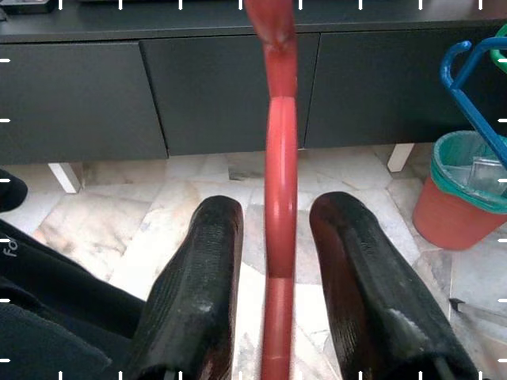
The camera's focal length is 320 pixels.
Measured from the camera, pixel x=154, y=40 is 26 inches away.
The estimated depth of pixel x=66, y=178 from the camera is 40 inches.
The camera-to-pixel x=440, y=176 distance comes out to 31 inches.
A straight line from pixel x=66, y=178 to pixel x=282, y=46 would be 43 inches long.
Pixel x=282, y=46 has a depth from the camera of 4 inches.
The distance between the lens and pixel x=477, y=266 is 35 inches.
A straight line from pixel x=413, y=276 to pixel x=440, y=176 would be 33 inches long.
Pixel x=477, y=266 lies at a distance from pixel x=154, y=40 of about 39 inches.
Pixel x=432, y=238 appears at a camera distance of 36 inches.
